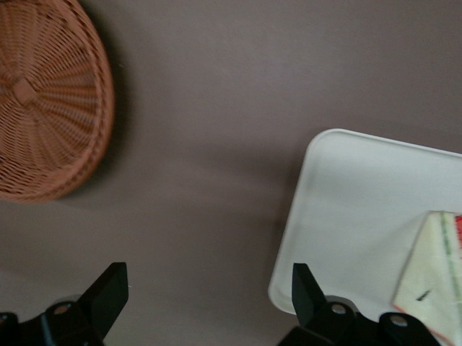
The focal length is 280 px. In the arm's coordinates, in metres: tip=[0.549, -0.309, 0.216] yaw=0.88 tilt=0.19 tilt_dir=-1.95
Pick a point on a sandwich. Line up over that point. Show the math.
Sandwich: pixel (433, 281)
Where the gripper would land: (251, 180)
Offset right in the picture ≈ 0.225 m
Offset up in the picture ≈ -0.115 m
Picture right, in the arm's axes = (cos(yaw), sin(yaw)) = (cos(0.88), sin(0.88)) = (0.637, 0.771)
Picture up, in the arm's axes = (-sin(yaw), cos(yaw)) = (-0.771, 0.637)
Move = offset right × picture right + offset up × picture up = 0.225 × (0.637, 0.771) + (-0.115) × (-0.771, 0.637) = (0.232, 0.100) m
New position = tip + move = (0.549, -0.309) + (0.232, 0.100) = (0.781, -0.209) m
Distance to move = √(0.232² + 0.100²) = 0.253 m
Lined up to begin with (within 0.02 m)? 0.253 ≥ 0.02, so no
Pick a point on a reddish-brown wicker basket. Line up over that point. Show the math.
Reddish-brown wicker basket: pixel (42, 101)
Where the gripper would land: (251, 180)
Offset right in the picture ≈ -0.283 m
Offset up in the picture ≈ 0.109 m
Picture right, in the arm's axes = (cos(yaw), sin(yaw)) = (cos(0.88), sin(0.88)) = (0.637, 0.771)
Picture up, in the arm's axes = (-sin(yaw), cos(yaw)) = (-0.771, 0.637)
Move = offset right × picture right + offset up × picture up = -0.283 × (0.637, 0.771) + 0.109 × (-0.771, 0.637) = (-0.264, -0.149) m
New position = tip + move = (0.549, -0.309) + (-0.264, -0.149) = (0.285, -0.458) m
Distance to move = √((-0.264)² + (-0.149)²) = 0.303 m
Lined up to begin with (within 0.02 m)? 0.303 ≥ 0.02, so no
